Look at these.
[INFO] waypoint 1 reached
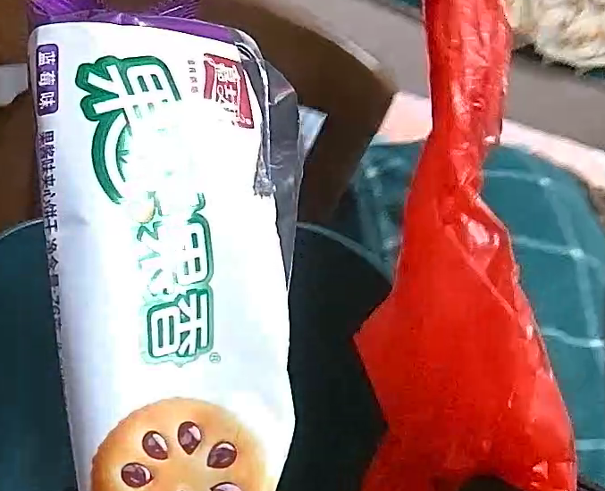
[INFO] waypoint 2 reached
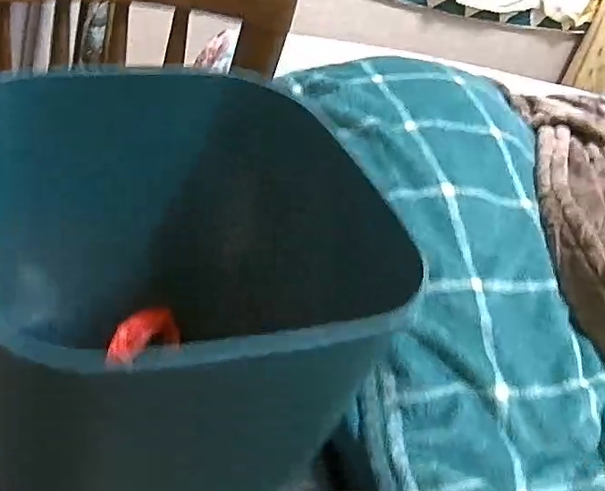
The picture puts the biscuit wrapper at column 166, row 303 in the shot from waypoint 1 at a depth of 4.5 in.
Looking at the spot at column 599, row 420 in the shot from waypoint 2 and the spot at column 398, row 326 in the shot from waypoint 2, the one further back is the spot at column 599, row 420 in the shot from waypoint 2.
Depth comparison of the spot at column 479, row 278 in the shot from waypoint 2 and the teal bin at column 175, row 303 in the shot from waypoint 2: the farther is the spot at column 479, row 278 in the shot from waypoint 2.
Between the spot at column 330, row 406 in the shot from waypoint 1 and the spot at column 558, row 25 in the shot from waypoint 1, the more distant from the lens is the spot at column 558, row 25 in the shot from waypoint 1.
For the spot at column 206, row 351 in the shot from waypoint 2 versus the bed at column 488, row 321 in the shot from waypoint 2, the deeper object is the bed at column 488, row 321 in the shot from waypoint 2.
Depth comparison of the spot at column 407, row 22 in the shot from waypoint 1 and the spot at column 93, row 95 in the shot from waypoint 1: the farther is the spot at column 407, row 22 in the shot from waypoint 1.
